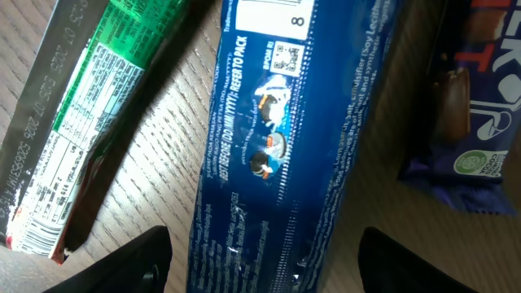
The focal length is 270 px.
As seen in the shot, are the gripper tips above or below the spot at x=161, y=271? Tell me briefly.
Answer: The gripper tips appear above the spot at x=161, y=271 in the shot.
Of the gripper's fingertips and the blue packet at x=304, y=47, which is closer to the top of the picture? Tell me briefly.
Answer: The blue packet at x=304, y=47 is nearer the top of the picture than the gripper's fingertips.
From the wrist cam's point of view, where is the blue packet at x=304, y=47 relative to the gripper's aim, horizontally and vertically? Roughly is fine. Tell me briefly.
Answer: Move the gripper 11 mm right and 66 mm up.
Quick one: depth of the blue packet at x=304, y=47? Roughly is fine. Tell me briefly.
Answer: 61 mm, roughly.
